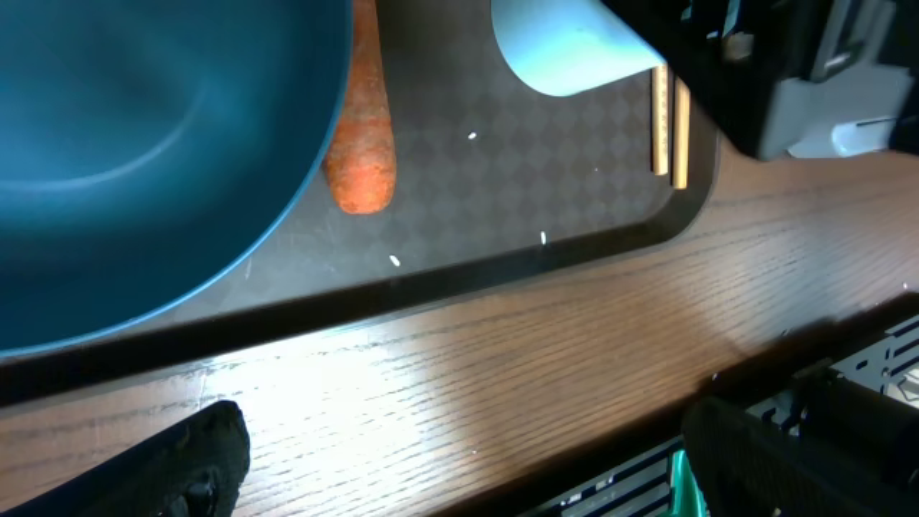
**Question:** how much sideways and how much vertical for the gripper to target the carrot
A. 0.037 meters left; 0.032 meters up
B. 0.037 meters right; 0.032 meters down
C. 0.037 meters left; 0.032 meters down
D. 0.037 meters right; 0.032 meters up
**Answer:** A

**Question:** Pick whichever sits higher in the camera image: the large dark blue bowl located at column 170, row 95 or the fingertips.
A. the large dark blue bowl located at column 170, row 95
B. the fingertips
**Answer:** A

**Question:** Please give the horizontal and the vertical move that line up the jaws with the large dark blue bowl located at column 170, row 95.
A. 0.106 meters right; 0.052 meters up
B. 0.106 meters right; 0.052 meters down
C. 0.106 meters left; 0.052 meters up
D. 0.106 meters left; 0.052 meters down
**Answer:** C

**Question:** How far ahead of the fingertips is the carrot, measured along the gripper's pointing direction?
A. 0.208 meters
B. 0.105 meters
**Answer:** B

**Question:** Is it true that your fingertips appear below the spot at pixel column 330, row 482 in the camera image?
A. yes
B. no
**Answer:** B

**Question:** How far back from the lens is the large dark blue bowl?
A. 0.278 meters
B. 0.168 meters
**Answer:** B

